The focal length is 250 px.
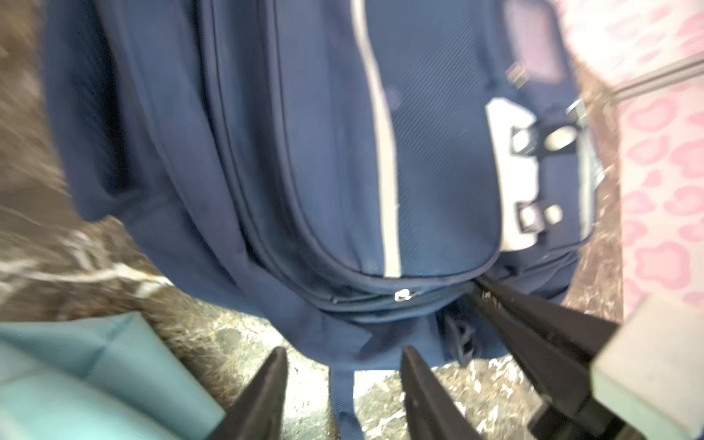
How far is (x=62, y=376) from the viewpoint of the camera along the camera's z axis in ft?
0.319

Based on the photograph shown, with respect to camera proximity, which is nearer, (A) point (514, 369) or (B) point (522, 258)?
(B) point (522, 258)

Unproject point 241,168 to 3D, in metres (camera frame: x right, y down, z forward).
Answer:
(-0.045, -0.021, 0.107)

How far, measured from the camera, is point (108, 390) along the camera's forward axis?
0.390 ft

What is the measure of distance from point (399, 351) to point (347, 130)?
0.395ft

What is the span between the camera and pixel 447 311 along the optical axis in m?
0.174

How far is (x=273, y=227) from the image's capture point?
11.2 cm

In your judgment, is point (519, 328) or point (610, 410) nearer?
point (610, 410)

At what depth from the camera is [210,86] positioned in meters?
0.102

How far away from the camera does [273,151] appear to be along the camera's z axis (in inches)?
4.13

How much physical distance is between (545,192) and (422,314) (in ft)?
0.514

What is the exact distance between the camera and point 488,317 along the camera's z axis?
15.6 cm

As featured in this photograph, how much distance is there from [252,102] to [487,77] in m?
0.186

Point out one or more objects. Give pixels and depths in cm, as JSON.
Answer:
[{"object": "backpack", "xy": [343, 153], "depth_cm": 12.0}, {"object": "loose strap", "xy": [343, 396], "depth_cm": 20.7}, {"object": "aqua pencil case", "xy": [96, 365], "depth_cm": 12.0}]

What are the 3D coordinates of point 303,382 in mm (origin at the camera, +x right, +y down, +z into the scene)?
(-32, 121, 195)

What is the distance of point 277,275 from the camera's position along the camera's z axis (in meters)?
0.115

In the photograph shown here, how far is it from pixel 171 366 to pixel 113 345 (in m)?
0.031

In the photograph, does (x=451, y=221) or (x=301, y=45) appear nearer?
(x=301, y=45)
